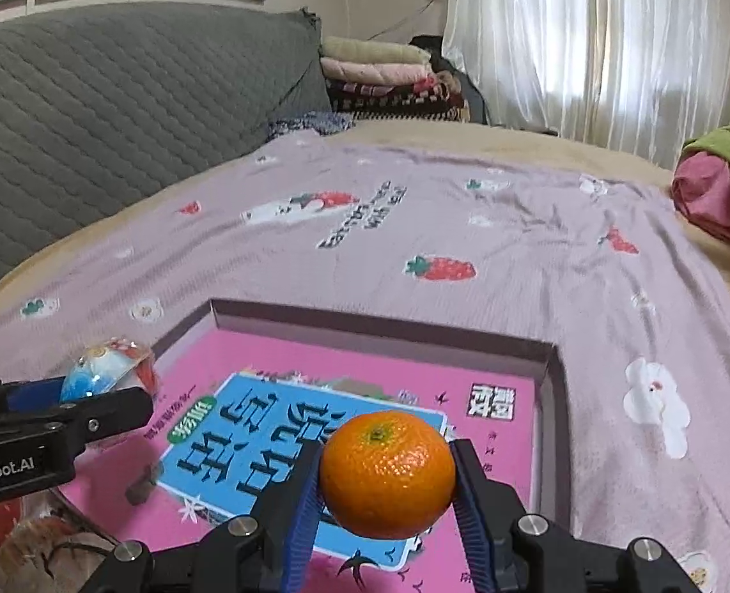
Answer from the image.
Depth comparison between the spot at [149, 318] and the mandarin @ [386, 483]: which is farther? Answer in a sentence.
The more distant is the spot at [149, 318].
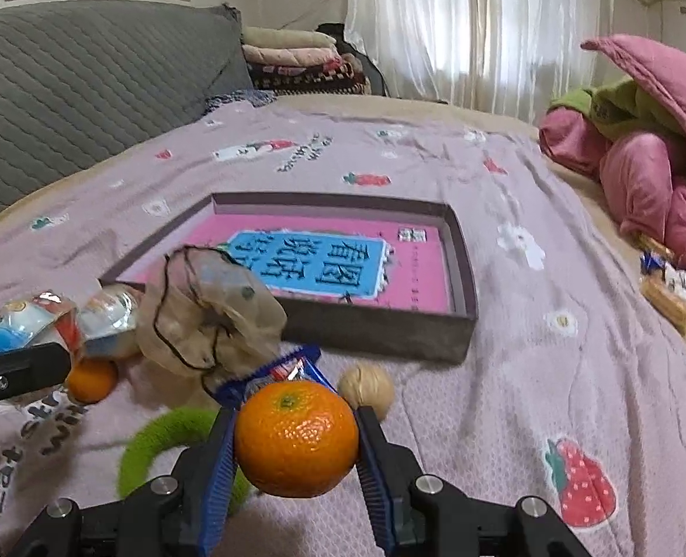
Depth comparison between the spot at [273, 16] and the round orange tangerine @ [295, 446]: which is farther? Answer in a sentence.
The more distant is the spot at [273, 16].
